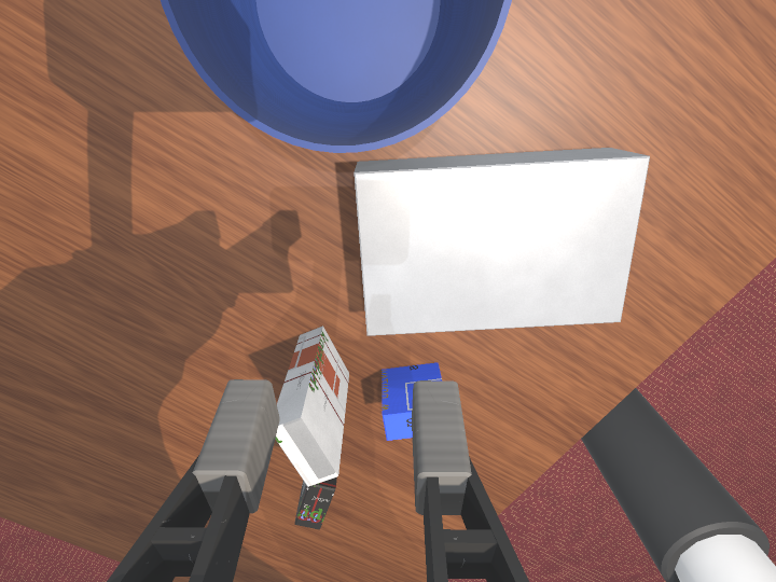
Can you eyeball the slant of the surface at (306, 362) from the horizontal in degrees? 90 degrees
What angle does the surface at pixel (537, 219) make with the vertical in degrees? 90 degrees
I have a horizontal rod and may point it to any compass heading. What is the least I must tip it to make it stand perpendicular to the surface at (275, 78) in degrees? 22 degrees
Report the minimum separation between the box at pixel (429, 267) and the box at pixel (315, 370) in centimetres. 3.5cm
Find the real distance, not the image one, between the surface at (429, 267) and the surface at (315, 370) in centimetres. 8.8cm
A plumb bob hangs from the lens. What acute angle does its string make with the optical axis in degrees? 24 degrees
